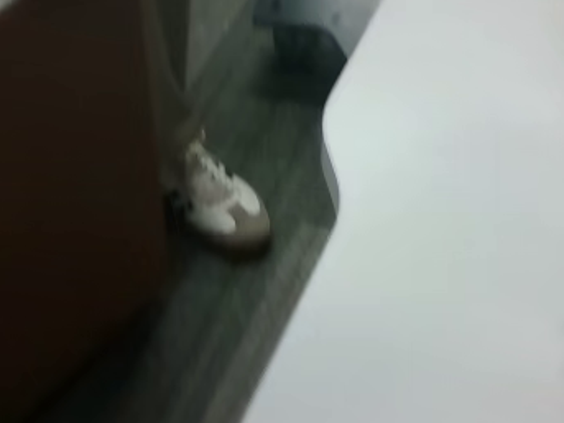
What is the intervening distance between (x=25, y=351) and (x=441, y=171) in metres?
0.775

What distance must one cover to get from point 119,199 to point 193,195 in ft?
0.876

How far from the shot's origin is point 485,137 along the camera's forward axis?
378mm

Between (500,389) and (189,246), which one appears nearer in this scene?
(500,389)

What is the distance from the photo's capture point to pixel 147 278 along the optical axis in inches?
46.93

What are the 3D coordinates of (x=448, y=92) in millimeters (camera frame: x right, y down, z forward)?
(65, -46, 395)

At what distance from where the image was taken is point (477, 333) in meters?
0.319

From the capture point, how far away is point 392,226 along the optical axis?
349 mm

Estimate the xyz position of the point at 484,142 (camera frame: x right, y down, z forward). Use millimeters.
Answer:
(75, -26, 376)

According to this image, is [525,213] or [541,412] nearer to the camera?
[541,412]

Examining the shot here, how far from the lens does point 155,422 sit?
1.166 metres

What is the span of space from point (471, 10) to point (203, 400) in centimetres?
83.8

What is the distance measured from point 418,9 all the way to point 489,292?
0.494ft

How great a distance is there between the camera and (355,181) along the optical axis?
363mm

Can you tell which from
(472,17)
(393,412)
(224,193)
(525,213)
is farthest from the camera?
(224,193)

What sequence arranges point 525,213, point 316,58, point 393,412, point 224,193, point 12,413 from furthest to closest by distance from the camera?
1. point 316,58
2. point 224,193
3. point 12,413
4. point 525,213
5. point 393,412

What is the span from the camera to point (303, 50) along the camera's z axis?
1585 mm

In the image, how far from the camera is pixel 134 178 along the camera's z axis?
1058mm

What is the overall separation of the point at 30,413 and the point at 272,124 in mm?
573

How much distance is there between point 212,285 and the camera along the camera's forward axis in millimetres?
1295

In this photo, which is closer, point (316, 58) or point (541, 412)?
point (541, 412)

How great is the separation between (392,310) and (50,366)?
2.769ft

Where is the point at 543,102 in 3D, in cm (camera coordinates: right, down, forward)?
(10.0, -4.2, 39.0)
